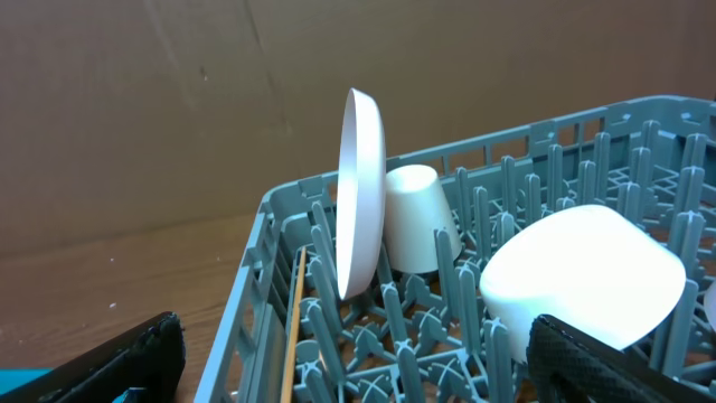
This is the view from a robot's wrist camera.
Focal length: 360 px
<question>Say how far pixel [520, 46] is from pixel [126, 118]. (in inches) Leave out the unit.</question>
<answer>24.5</answer>
<question>In this image, is pixel [126, 118] over 56 inches away from the camera?</question>
<answer>No.</answer>
<question>Which object lies further away from the lens, pixel [374, 30] or pixel [595, 123]?</question>
<answer>pixel [374, 30]</answer>
<question>What's the z-distance of pixel [520, 46] from the camera, in inches? Leave out the unit.</question>
<answer>20.6</answer>
<question>Camera distance of pixel [612, 91], in inches? Leave out the unit.</question>
<answer>21.5</answer>
<question>nearer the camera? pixel [339, 131] or pixel [399, 384]</question>
<answer>pixel [399, 384]</answer>
